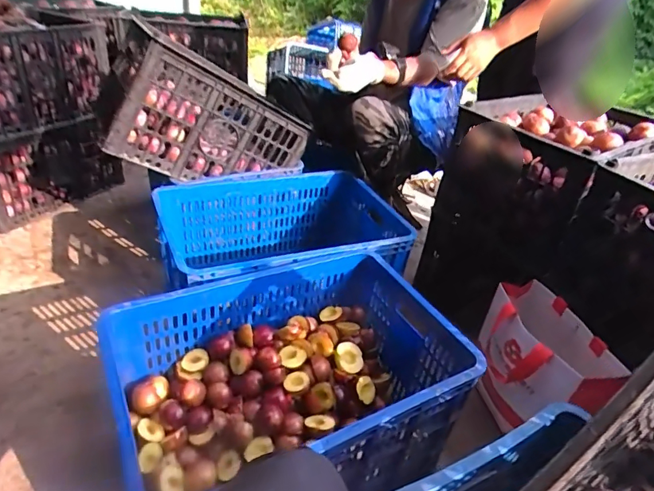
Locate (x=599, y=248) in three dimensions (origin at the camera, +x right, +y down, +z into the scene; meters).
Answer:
(0.546, 0.005, 0.890)

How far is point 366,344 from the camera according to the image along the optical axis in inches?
37.22

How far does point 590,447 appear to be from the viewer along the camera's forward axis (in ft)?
1.320

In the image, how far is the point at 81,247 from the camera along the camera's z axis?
133.1 centimetres

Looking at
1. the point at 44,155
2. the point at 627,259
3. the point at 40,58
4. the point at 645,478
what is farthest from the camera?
the point at 44,155

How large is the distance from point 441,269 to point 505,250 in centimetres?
21.8

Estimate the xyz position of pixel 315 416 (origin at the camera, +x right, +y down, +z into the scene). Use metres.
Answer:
(-0.021, 0.307, 0.797)

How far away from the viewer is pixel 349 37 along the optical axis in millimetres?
1159

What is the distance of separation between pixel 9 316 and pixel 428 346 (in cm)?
97.9

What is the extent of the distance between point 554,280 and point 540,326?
0.514 ft

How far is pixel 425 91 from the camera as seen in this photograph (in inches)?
50.32

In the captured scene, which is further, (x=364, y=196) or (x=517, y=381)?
(x=364, y=196)

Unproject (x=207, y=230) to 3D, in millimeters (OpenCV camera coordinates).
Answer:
(-318, -39, 1184)

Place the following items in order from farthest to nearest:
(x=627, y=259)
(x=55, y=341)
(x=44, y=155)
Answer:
(x=44, y=155), (x=55, y=341), (x=627, y=259)

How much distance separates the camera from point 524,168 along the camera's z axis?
93.6cm

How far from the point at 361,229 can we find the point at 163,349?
27.25 inches

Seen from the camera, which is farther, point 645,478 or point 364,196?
point 364,196

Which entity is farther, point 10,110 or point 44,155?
point 44,155

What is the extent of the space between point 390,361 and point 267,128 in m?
0.671

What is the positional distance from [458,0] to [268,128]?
60.8 centimetres

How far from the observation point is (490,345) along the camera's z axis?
0.916m

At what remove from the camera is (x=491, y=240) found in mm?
1102

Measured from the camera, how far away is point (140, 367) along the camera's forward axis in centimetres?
81.9
